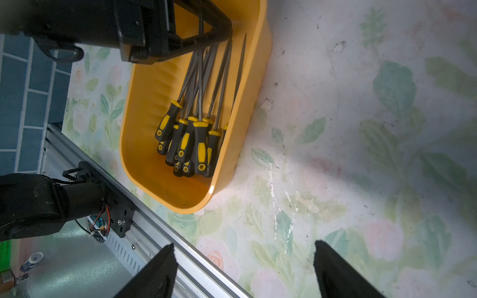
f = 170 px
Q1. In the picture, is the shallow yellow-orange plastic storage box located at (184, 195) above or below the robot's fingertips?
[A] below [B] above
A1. [B]

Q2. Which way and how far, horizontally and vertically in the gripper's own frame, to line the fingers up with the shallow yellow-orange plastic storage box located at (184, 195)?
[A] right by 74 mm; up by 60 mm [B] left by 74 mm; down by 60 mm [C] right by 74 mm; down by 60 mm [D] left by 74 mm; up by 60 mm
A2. [B]

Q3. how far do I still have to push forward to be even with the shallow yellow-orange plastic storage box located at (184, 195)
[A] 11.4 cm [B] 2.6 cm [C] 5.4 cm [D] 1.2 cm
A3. [A]

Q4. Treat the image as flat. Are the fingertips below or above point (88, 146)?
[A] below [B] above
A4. [A]

